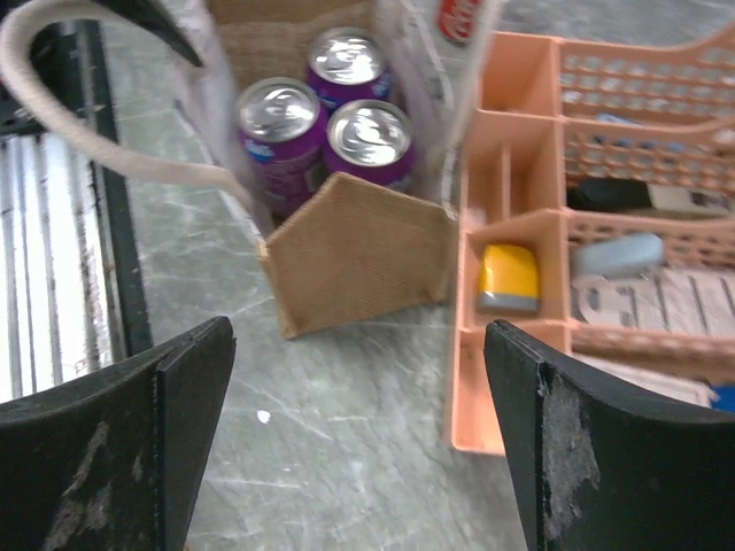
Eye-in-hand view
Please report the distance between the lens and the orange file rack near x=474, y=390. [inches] approx. 14.0 inches
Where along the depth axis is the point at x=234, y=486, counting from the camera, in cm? approx. 33.1 centimetres
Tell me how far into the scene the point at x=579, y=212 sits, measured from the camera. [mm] approx. 313 millimetres
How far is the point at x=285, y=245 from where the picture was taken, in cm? approx. 24.6 centimetres
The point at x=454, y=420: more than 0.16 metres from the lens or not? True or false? true
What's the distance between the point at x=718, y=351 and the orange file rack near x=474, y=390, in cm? approx. 17.0 centimetres
